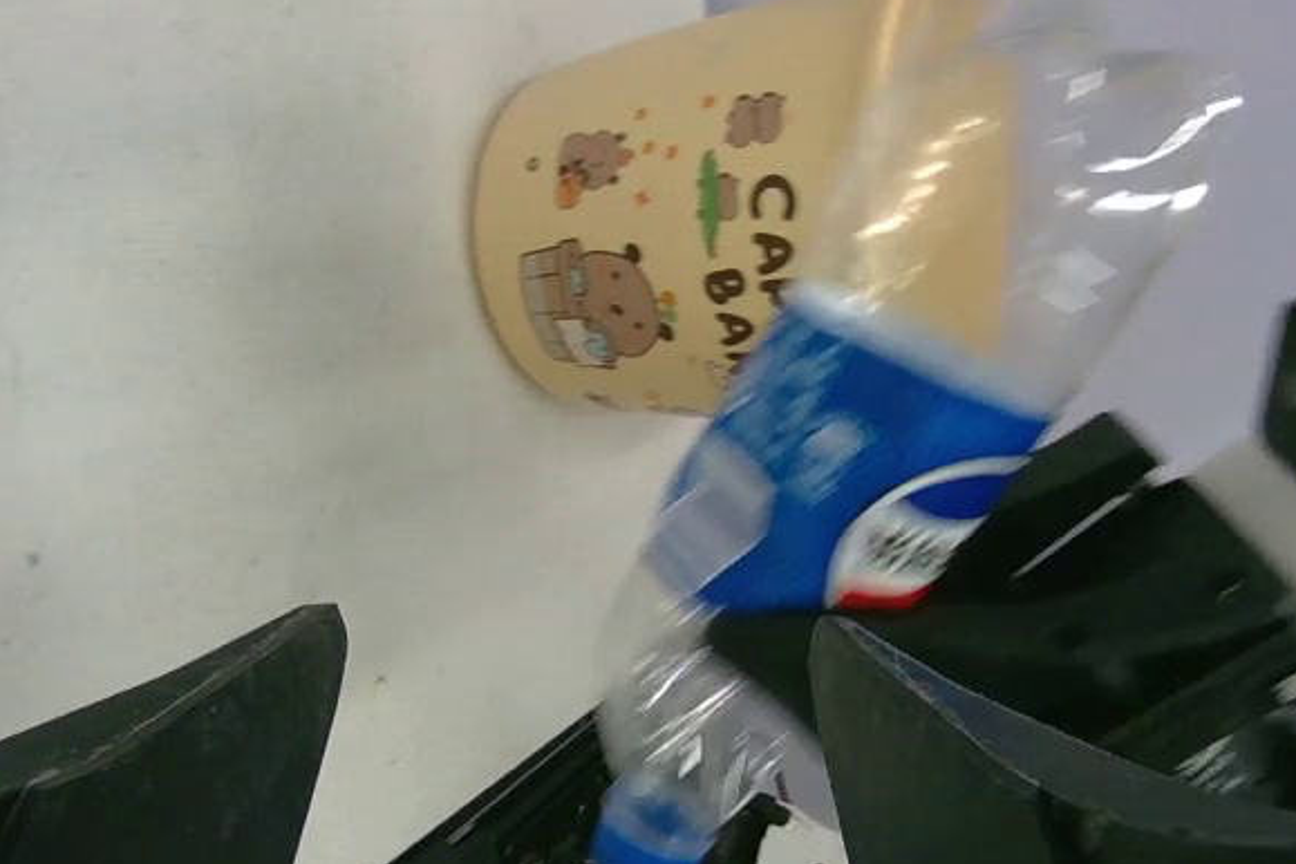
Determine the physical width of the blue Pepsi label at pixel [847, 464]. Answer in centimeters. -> About 6 centimeters across.
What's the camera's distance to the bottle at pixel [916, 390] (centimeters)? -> Looks like 18 centimeters.
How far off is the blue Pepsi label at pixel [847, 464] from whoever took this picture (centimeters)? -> Somewhere near 18 centimeters.
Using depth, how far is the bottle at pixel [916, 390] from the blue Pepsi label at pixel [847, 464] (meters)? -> About 0.02 meters, straight-line.
